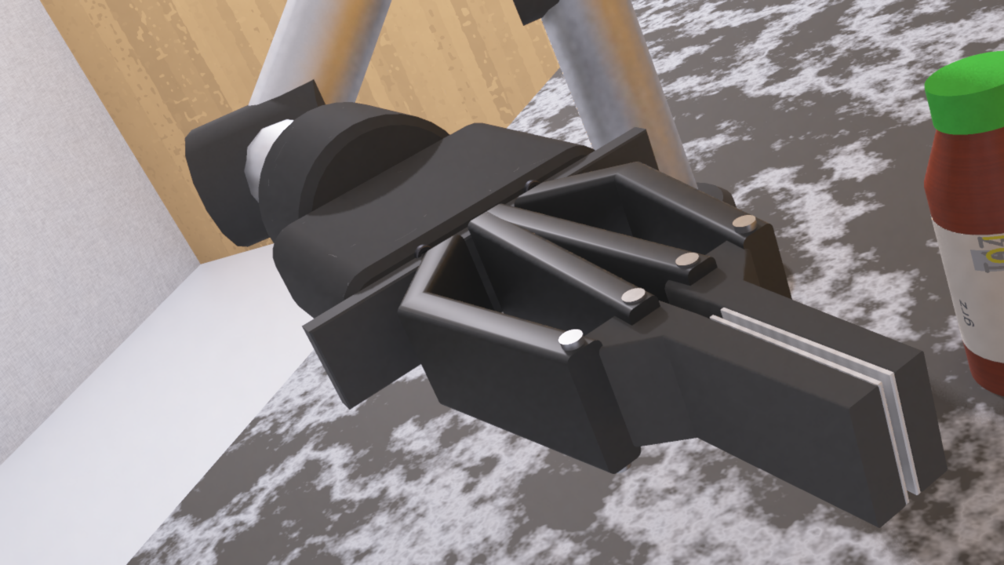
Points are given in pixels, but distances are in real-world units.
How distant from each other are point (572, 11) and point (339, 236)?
0.668 ft

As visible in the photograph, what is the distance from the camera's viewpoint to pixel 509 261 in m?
0.23

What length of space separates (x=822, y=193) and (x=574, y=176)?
30.8cm

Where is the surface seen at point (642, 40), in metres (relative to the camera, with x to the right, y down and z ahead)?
(0.062, -0.107, 0.449)

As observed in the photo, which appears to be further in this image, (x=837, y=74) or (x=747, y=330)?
(x=837, y=74)

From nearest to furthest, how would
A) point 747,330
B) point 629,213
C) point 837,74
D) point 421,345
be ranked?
point 747,330, point 421,345, point 629,213, point 837,74

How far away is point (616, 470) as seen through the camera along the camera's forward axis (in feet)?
0.63

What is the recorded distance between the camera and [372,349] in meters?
0.24

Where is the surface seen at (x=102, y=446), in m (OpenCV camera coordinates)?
(-1.014, 0.417, 2.567)

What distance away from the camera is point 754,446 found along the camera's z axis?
0.17 meters

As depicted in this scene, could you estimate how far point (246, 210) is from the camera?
0.39 meters

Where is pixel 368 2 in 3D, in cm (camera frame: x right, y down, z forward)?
(-5.4, -11.3, 40.7)

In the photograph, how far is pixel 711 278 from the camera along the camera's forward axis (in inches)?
7.49

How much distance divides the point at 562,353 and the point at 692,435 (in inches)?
1.20

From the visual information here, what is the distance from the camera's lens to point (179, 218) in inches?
138.56

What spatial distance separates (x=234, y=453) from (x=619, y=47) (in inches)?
11.37

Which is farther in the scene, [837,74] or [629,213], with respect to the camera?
[837,74]

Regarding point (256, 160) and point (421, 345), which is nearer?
point (421, 345)

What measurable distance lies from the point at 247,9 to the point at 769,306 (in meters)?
3.07

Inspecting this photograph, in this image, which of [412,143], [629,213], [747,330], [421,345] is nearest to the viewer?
[747,330]

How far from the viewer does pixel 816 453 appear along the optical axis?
0.16 meters

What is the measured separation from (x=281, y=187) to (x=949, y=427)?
23.5 cm

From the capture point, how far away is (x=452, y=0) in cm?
283.4
